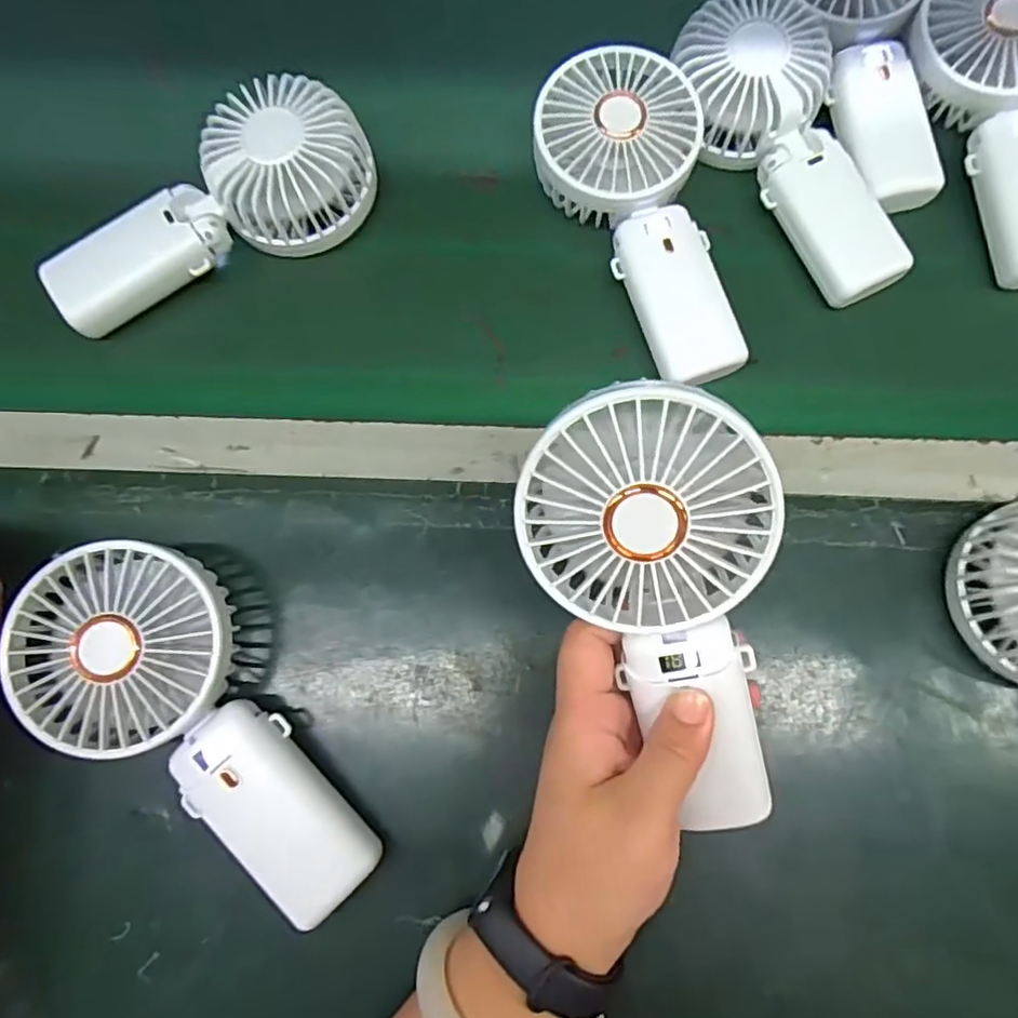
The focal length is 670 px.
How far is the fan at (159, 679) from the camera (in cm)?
29.1
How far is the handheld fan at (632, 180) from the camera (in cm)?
35.6
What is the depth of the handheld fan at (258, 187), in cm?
36.0
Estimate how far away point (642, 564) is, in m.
0.237
